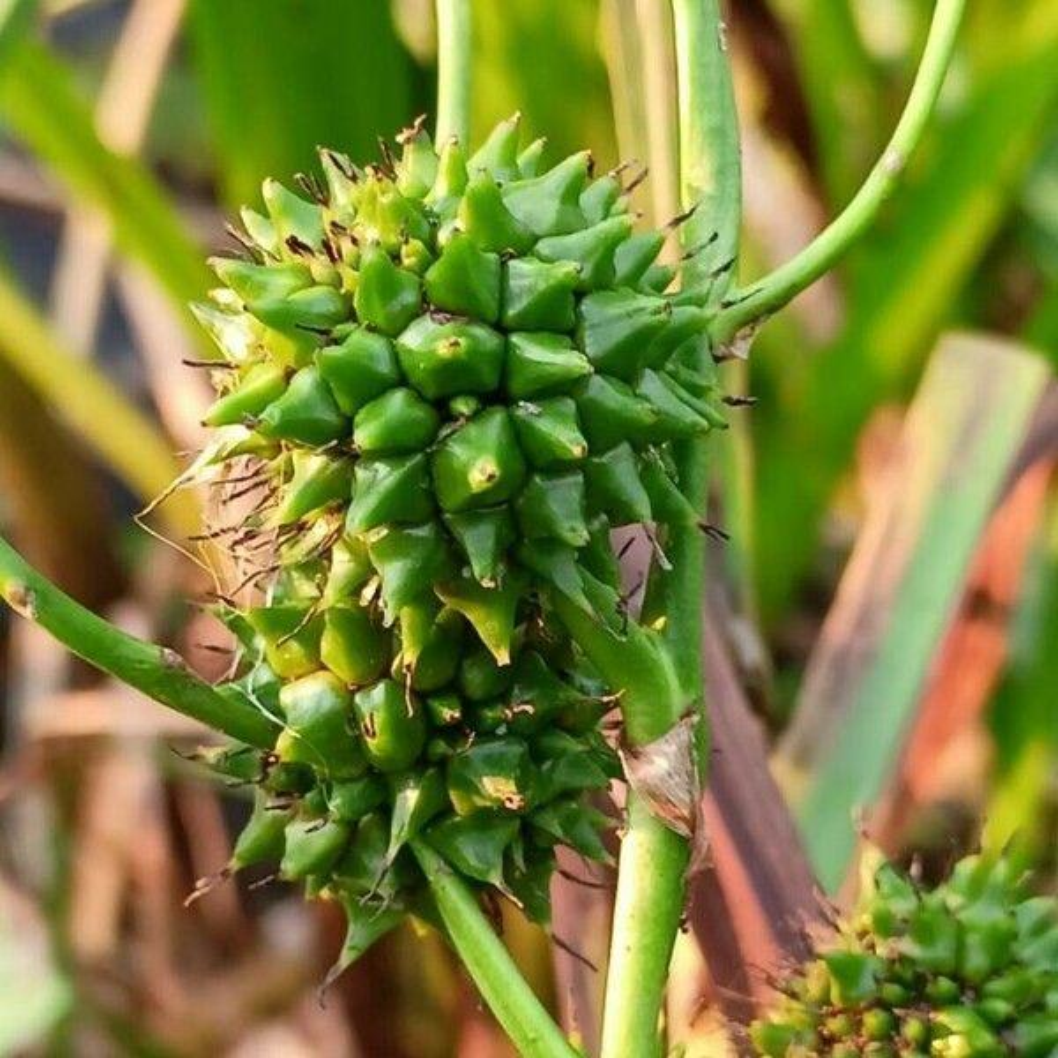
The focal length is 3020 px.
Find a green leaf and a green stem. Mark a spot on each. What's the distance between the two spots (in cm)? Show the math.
Green leaf: pixel (907, 588), depth ≈ 22.9 cm
Green stem: pixel (491, 963), depth ≈ 14.8 cm
Difference in the image plane ≈ 3.5 cm
Depth difference = 22.9 - 14.8 = 8.1 cm
Straight-line distance = √(difference in the image plane² + depth difference²) = √(3.5² + 8.1²) = 8.8 cm
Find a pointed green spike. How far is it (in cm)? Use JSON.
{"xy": [450, 357], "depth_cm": 13.9}
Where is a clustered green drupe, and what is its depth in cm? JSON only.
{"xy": [443, 506], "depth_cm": 14.1}
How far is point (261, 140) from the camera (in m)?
0.256
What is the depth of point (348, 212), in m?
0.146
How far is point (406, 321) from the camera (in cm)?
14.1
